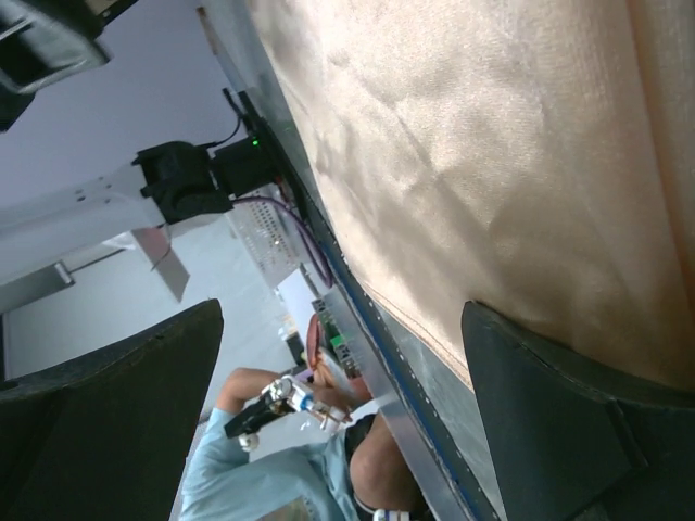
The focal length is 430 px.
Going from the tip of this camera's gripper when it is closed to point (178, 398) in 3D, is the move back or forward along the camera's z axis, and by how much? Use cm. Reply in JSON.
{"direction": "back", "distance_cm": 3.4}

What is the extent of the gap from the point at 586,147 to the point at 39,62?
0.250m

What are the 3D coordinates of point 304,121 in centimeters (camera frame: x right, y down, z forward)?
(-3.1, -8.3, 25.9)

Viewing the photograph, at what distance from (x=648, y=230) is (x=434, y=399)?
250 mm

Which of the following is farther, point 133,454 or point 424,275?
point 424,275

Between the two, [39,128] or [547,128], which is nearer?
[547,128]

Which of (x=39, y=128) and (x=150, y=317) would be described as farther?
(x=150, y=317)

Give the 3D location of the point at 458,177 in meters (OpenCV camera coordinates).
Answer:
(0.028, -0.022, 0.116)

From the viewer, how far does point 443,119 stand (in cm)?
11.1

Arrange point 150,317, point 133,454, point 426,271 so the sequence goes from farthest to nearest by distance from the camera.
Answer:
1. point 150,317
2. point 426,271
3. point 133,454

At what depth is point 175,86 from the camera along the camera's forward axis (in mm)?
708

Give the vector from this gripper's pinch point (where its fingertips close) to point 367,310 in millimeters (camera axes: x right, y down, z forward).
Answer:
(16, 30, 240)

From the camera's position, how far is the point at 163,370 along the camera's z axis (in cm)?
10.6

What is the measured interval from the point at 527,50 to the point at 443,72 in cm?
3.1

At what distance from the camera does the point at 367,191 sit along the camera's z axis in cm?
20.6

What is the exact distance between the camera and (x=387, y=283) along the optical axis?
240 millimetres

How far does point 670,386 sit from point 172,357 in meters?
0.111

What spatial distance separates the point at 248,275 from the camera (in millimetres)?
3022

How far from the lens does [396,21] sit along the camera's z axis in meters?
0.110

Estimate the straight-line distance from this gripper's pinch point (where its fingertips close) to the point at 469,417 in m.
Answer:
0.123

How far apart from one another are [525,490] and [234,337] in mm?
2929

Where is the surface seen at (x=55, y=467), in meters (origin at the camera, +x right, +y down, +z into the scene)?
(-0.049, 0.034, 0.070)

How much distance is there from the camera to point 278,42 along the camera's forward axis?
0.236 meters

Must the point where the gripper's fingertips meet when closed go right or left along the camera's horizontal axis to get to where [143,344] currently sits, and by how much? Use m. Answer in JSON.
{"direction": "left", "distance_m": 0.045}

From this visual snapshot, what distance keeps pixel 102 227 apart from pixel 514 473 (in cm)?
47.9

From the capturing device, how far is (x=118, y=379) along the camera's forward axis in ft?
0.286

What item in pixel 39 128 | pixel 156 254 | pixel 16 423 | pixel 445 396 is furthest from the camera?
pixel 156 254
